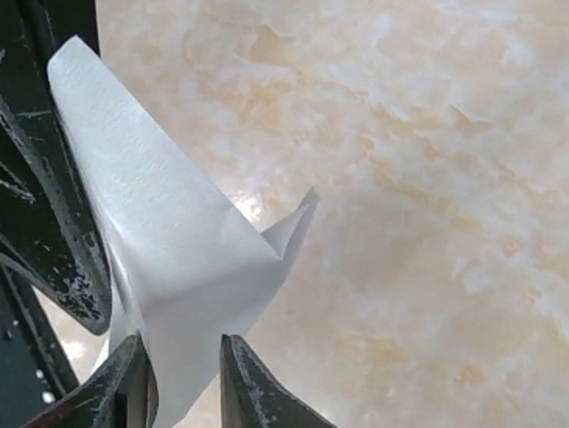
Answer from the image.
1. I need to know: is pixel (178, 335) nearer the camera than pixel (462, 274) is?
yes
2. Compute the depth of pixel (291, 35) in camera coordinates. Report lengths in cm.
45.5
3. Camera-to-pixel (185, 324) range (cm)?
14.4
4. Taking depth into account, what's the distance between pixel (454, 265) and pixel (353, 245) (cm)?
6.0
